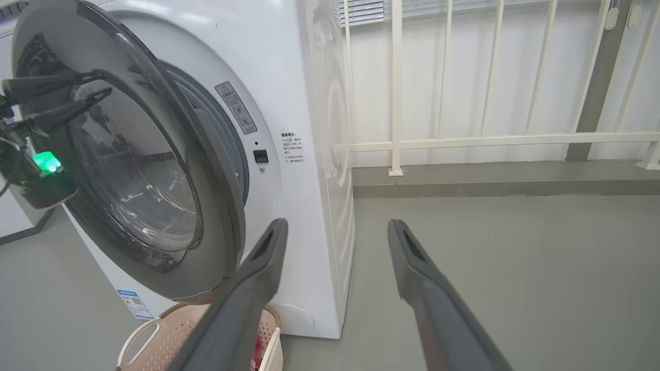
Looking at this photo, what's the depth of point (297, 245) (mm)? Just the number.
462
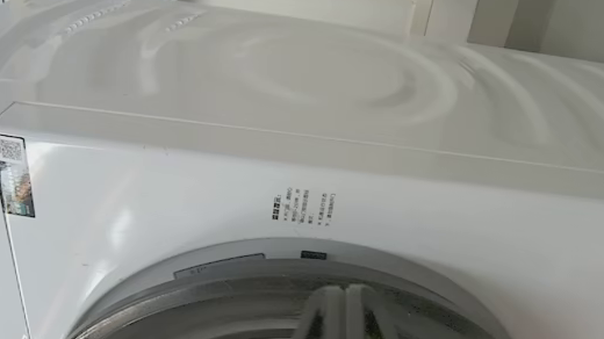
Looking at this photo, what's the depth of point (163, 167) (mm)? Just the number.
414
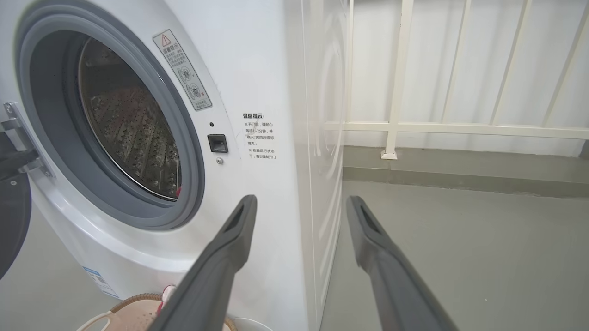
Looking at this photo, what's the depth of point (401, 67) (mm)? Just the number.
946
